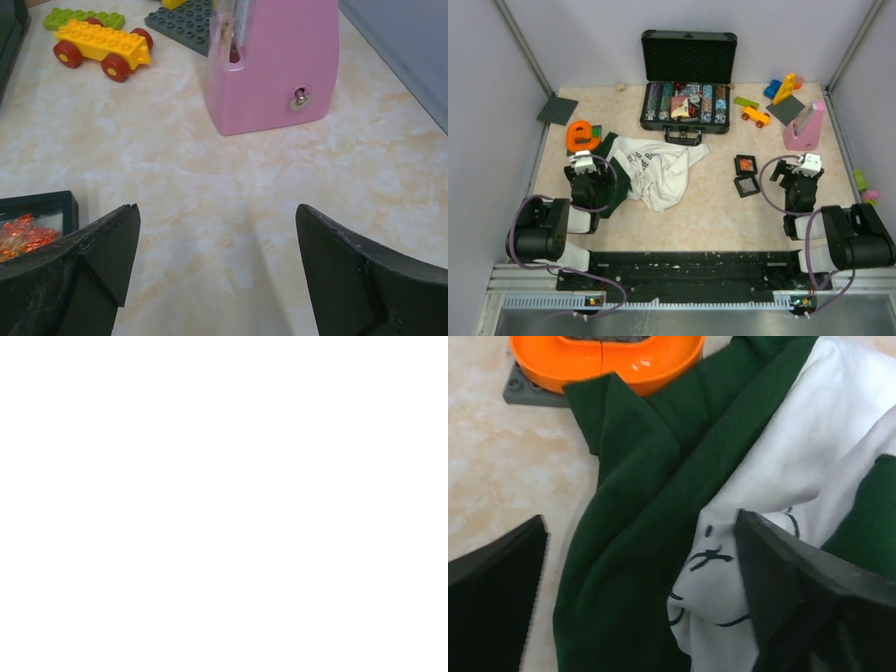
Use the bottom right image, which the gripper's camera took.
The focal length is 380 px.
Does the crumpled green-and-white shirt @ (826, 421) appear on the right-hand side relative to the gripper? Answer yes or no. Yes.
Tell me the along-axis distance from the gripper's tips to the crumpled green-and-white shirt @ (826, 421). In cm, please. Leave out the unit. 6.2
